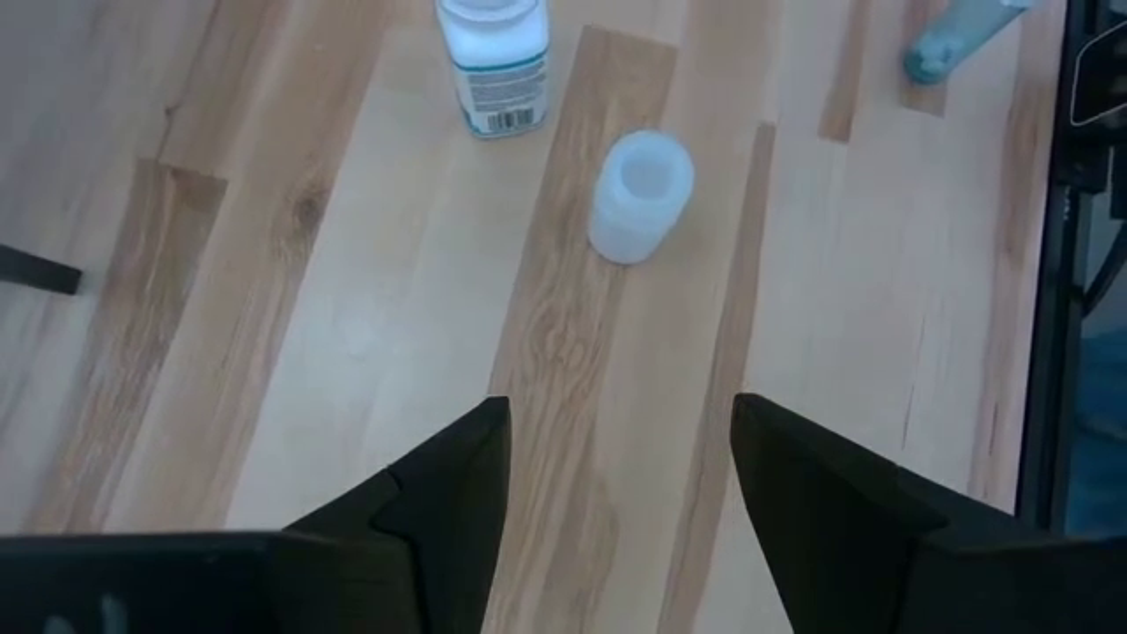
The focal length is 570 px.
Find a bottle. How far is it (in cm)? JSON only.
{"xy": [495, 29], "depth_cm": 18.9}
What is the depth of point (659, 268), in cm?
25.3
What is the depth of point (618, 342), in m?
0.247
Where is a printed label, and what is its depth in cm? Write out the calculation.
Position in the image: (502, 90)
Endpoints: (462, 103), (546, 90)
Size in pixels = √((546 − 462)² + (103 − 90)²) = 85 px
True size ≈ 3.4 cm
Depth = focal length × true size ÷ size in pixels = 570 × 3.4 ÷ 85 = 22.8 cm
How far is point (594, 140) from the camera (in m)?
0.260
